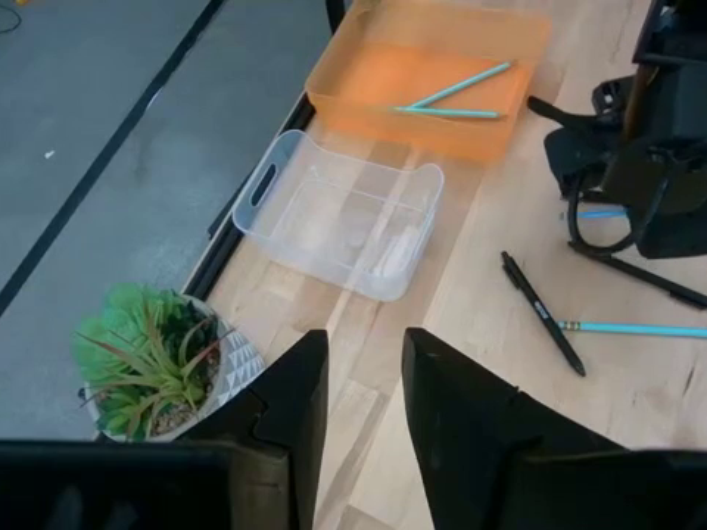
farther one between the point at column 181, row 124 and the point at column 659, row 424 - The point at column 181, row 124.
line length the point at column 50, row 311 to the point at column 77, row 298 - 0.10 m.
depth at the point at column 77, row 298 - 1.57 m.
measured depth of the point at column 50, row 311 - 1.56 m.
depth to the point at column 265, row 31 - 2.01 m.
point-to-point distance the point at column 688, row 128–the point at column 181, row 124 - 1.85 m.
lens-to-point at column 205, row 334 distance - 0.38 m.
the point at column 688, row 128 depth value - 0.29 m.
